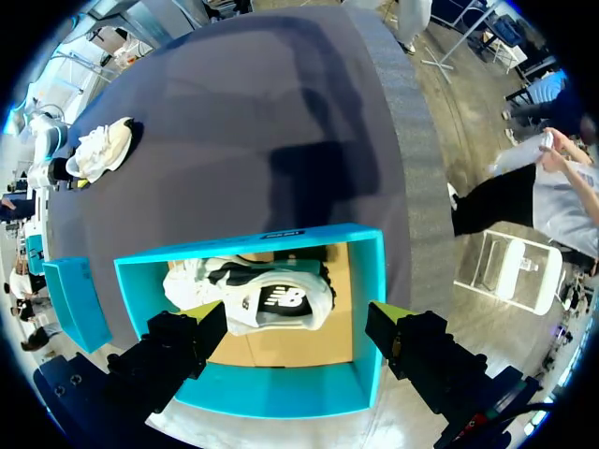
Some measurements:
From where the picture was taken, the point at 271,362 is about 34.6cm away.
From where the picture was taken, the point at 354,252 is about 29.7cm away.
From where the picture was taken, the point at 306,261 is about 31.9cm away.
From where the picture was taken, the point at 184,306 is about 27.1cm away.
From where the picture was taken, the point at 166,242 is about 33.9cm away.
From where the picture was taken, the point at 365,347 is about 25.5cm away.
